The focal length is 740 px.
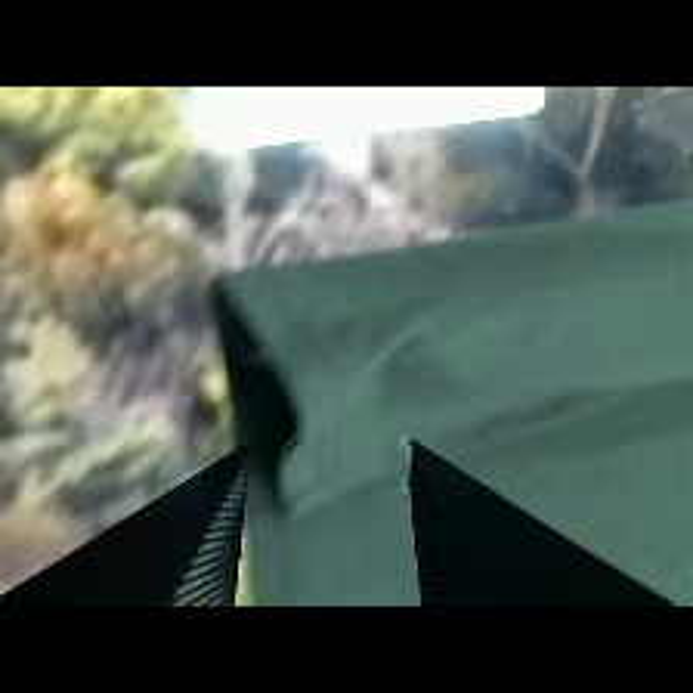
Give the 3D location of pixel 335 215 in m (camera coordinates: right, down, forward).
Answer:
(0.004, -0.046, 0.238)

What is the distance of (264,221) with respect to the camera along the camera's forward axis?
232 mm

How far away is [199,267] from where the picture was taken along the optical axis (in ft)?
0.751

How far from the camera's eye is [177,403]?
9.22 inches

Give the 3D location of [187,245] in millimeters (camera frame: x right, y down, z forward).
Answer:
(-41, -34, 227)

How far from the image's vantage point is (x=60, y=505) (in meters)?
0.229

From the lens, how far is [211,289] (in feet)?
0.758

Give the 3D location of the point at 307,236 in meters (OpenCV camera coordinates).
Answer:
(-0.005, -0.039, 0.237)

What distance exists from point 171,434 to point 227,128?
3.78 inches

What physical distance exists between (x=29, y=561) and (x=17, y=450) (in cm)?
3.6

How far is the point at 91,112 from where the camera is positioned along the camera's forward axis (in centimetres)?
21.2

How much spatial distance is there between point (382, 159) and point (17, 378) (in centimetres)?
13.1

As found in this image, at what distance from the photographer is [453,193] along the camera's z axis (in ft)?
0.808

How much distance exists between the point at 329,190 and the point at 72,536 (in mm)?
136

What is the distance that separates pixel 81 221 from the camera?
217mm

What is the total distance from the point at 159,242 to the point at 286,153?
1.88 inches

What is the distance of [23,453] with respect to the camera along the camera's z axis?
0.733ft

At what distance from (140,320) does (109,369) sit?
0.018 m
